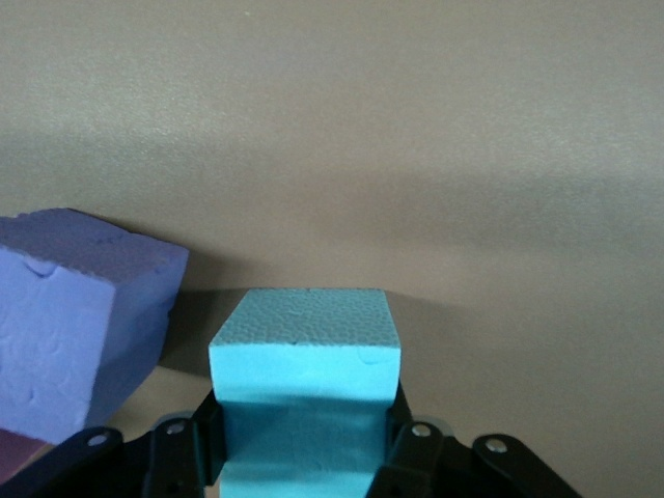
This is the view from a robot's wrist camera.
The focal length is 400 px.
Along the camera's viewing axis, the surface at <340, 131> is 163 mm out.
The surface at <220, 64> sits 158 mm from the camera.
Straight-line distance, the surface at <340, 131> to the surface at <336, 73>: 22 mm.
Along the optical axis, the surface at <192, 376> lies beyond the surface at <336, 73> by 31 mm.
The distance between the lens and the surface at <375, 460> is 131 mm.
